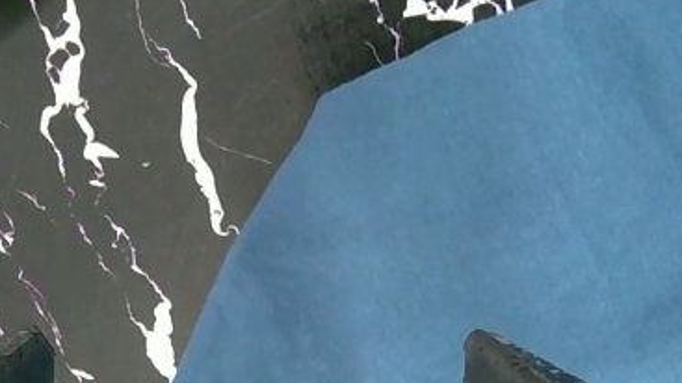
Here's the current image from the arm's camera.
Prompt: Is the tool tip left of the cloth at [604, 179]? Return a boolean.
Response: true

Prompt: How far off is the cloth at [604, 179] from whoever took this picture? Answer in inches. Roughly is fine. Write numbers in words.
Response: eight inches

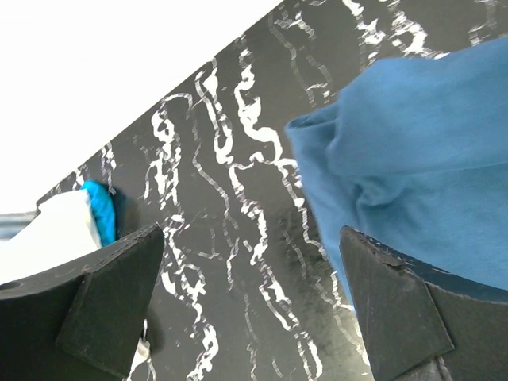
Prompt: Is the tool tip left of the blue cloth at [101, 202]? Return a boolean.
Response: false

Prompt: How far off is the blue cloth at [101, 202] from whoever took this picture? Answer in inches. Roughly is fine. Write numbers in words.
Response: fourteen inches

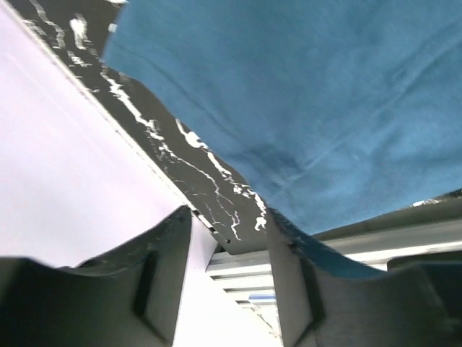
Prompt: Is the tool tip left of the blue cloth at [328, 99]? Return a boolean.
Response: true

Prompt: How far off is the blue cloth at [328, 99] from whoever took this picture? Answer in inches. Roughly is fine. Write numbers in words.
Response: seven inches

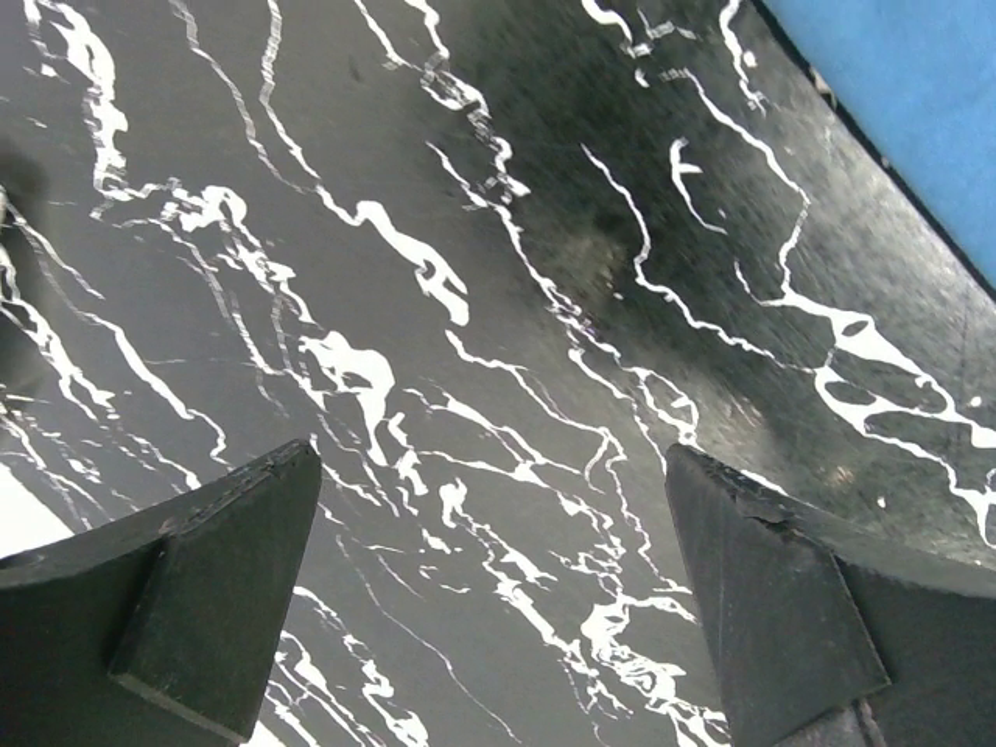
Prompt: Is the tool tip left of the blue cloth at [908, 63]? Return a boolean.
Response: true

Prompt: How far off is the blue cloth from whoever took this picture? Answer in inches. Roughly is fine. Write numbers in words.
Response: five inches

